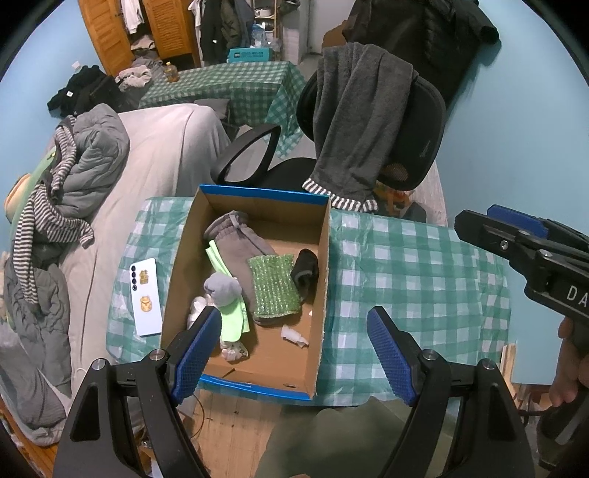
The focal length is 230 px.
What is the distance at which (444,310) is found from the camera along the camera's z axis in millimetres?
395

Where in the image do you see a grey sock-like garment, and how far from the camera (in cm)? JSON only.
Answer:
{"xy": [239, 243], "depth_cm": 38.9}

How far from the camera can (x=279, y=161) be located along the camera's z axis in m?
1.385

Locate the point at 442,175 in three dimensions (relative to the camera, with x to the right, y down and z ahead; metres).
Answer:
(0.694, -0.335, 0.848)

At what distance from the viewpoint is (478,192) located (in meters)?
0.586

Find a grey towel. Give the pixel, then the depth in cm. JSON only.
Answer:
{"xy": [353, 121], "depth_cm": 57.2}

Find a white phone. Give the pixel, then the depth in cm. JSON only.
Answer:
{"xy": [146, 296], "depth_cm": 39.0}

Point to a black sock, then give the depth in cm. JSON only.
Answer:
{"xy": [306, 272], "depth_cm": 33.8}

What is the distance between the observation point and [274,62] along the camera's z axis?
1.282 meters

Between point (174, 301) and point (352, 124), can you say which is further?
point (352, 124)

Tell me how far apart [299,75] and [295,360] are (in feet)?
6.072

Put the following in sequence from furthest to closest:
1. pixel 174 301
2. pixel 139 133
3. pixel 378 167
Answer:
1. pixel 139 133
2. pixel 378 167
3. pixel 174 301

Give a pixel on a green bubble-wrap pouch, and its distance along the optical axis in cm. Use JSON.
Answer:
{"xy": [274, 291], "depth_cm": 36.8}

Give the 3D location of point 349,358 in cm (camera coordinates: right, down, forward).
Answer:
(10.3, 20.2, 36.8)

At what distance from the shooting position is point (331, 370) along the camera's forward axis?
14.17 inches

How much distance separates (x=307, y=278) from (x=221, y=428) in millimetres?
1099

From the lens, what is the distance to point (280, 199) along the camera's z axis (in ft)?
1.208

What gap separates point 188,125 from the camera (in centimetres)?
91.3

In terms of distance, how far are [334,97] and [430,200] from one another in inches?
28.23

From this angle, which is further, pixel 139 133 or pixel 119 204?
pixel 139 133

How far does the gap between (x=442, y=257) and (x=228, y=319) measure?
0.465 metres

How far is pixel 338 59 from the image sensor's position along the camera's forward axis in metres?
0.455

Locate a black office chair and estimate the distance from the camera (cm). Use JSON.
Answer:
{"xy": [405, 125], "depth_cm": 50.8}
